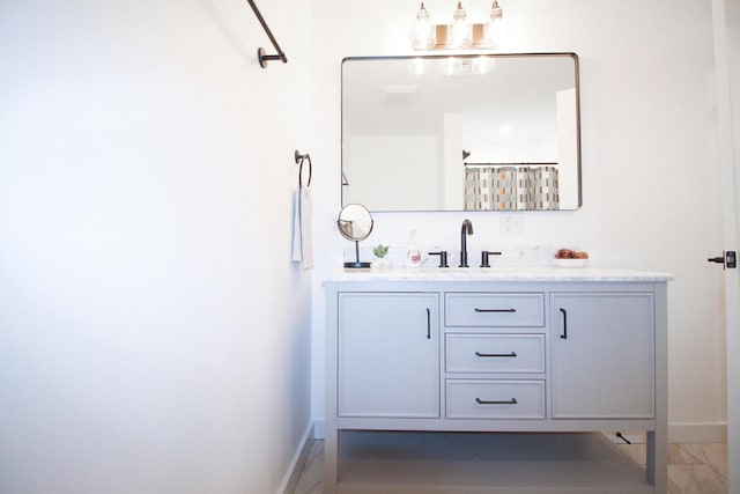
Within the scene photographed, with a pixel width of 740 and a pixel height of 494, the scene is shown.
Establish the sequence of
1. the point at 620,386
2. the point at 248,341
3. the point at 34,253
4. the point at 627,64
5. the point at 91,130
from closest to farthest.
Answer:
the point at 34,253
the point at 91,130
the point at 248,341
the point at 620,386
the point at 627,64

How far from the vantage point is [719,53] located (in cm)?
123

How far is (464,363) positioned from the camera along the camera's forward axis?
1.33m

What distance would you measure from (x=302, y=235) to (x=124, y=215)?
97cm

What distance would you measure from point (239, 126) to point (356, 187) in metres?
0.98

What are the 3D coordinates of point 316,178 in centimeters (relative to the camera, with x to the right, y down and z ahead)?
(-32, -40, 193)

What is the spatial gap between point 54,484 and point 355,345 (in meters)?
1.01

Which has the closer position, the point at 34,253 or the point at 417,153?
the point at 34,253

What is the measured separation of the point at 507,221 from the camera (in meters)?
1.91

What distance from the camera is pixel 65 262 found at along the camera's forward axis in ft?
1.42

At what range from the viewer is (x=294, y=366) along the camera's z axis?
1547 millimetres

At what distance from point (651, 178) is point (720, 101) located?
0.72 metres

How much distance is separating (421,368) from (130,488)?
102 cm

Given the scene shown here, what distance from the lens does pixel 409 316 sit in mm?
1358

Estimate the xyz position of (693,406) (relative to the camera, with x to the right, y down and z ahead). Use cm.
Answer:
(180, 89, 181)

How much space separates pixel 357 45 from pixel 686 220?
7.00ft

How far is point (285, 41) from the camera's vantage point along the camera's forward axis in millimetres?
1453

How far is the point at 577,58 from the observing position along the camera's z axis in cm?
188

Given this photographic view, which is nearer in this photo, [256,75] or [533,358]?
[256,75]

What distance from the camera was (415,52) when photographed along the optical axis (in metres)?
1.92

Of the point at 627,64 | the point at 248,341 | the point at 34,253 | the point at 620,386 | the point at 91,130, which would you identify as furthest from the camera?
the point at 627,64

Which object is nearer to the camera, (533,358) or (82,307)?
(82,307)

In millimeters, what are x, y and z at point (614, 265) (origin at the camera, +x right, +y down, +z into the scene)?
(1401, 106, 1860)
